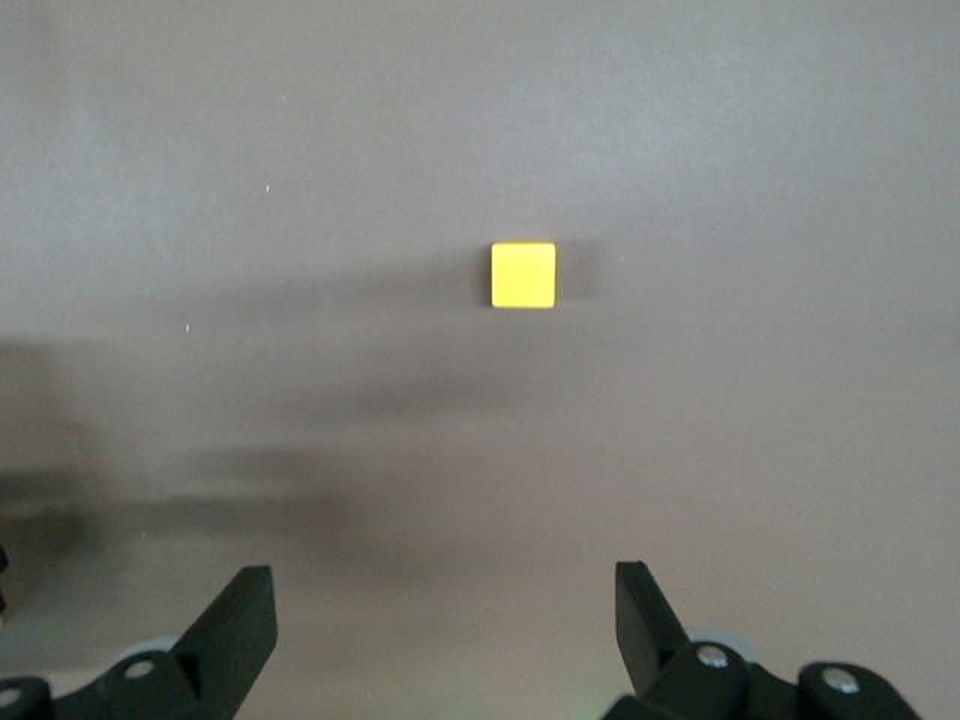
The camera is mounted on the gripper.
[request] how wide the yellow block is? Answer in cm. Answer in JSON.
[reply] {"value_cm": 5.1}
